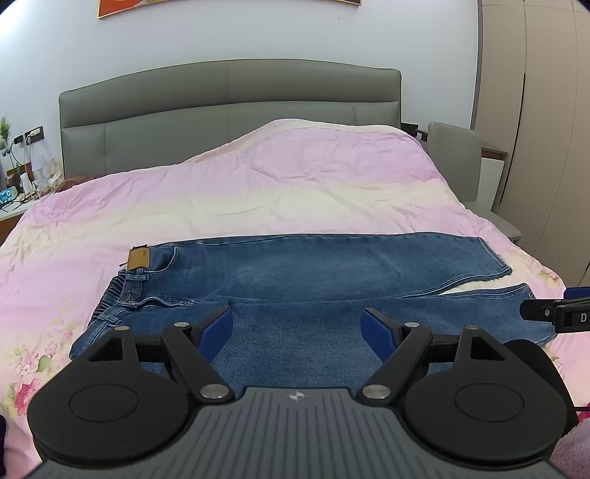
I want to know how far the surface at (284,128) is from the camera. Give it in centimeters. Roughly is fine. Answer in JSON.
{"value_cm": 100}
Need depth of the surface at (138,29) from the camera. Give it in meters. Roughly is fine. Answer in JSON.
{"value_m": 0.85}
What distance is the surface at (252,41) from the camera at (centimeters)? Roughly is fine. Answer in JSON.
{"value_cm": 103}
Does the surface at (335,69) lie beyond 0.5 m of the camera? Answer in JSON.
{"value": true}
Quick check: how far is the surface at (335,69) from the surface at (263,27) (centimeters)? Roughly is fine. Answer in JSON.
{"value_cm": 41}
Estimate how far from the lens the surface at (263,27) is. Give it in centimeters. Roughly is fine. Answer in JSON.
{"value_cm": 100}
